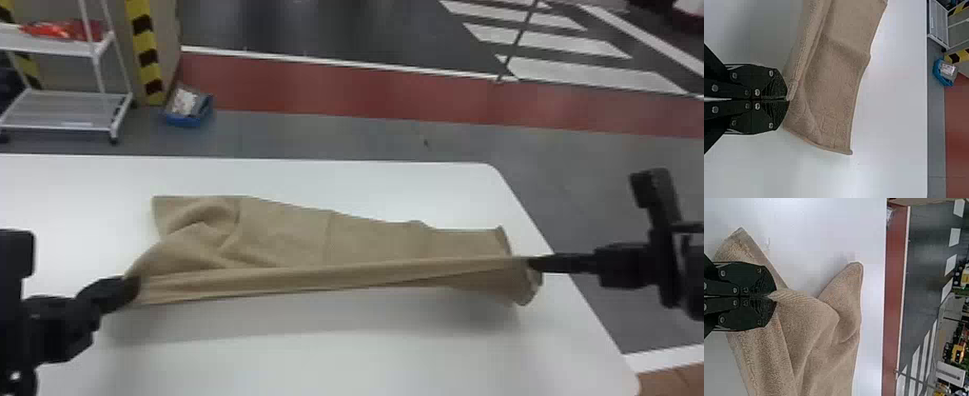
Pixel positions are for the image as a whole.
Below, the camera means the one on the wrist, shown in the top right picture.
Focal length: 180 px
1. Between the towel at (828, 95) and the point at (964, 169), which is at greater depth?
The point at (964, 169).
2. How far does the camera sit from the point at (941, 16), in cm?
209.2 cm.
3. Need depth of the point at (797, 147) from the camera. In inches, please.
11.6 in.
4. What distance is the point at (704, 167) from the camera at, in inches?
9.3 in.
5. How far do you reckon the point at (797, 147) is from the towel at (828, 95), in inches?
4.1 in.
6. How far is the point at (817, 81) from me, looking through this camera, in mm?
324 mm.
